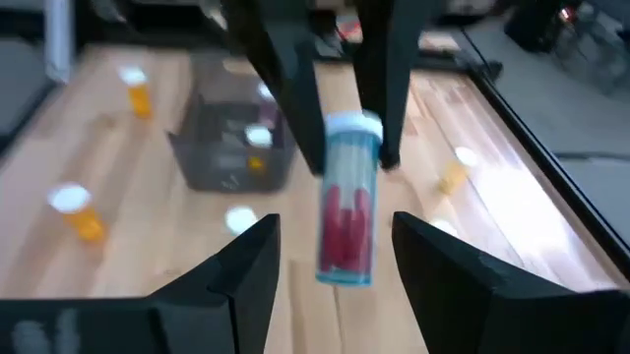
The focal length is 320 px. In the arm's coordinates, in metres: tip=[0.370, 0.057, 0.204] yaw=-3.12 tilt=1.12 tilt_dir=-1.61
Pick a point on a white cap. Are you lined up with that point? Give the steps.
White cap: at (69, 197)
Where the gripper would land if lowered straight down: (337, 252)
Error right in the picture ≈ -0.208 m
Error up in the picture ≈ 0.115 m
Picture right, in the arm's axes = (cos(yaw), sin(yaw)) = (cos(-3.12), sin(-3.12)) = (-1.000, -0.022)
Picture up, in the arm's axes = (-sin(yaw), cos(yaw)) = (0.022, -1.000)
Move = error right · picture right + error up · picture up = -0.208 · (-1.000, -0.022) + 0.115 · (0.022, -1.000) = (0.211, -0.110) m
New position = tip + move = (0.370, 0.057) + (0.211, -0.110) = (0.581, -0.053) m
Distance to move = √(0.211² + (-0.110)²) = 0.238 m
Lined up (within 0.02 m)? 0.238 ≥ 0.02, so no
